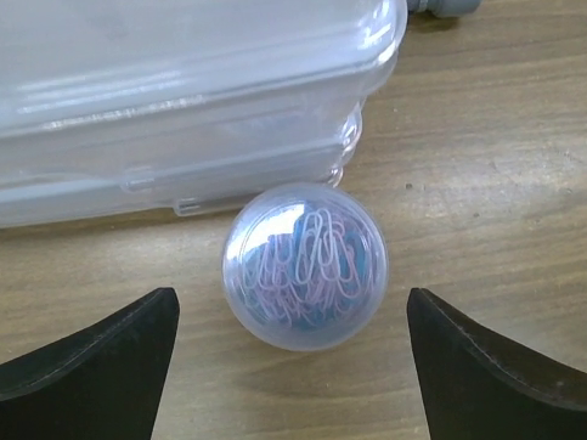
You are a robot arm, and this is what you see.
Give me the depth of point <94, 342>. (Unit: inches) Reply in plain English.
Point <94, 342> sits 4.0 inches from the camera.

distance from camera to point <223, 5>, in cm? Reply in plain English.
Point <223, 5> appears at a camera distance of 7.2 centimeters.

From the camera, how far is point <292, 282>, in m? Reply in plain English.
From the lens, point <292, 282> is about 0.171 meters away.

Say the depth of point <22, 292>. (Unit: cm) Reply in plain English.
Point <22, 292> has a depth from the camera of 22.1 centimeters.

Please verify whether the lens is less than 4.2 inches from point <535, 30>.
Nope.

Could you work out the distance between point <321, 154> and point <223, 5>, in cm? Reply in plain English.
The direct distance between point <321, 154> and point <223, 5> works out to 9.5 centimeters.

